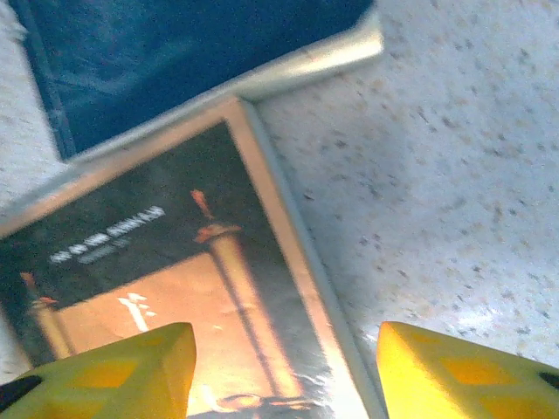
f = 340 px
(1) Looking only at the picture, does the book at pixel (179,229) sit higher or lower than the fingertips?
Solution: higher
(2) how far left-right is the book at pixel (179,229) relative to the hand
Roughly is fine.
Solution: left: 4 cm
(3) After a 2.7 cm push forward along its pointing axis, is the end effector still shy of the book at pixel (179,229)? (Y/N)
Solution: Y
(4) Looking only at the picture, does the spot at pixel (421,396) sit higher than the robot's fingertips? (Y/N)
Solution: N
